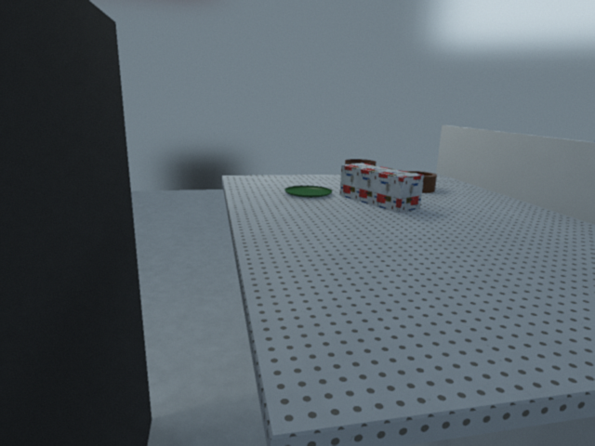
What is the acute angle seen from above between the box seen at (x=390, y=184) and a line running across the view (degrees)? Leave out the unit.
54
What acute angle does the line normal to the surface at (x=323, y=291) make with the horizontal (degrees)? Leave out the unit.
90
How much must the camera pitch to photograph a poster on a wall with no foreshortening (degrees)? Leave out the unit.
17
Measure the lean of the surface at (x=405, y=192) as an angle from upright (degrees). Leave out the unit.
0
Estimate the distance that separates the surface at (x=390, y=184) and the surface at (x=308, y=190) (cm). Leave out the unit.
26.7
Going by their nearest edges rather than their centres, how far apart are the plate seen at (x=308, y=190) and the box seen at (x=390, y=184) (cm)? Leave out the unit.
2.0
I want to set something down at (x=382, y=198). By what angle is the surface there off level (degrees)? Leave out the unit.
90
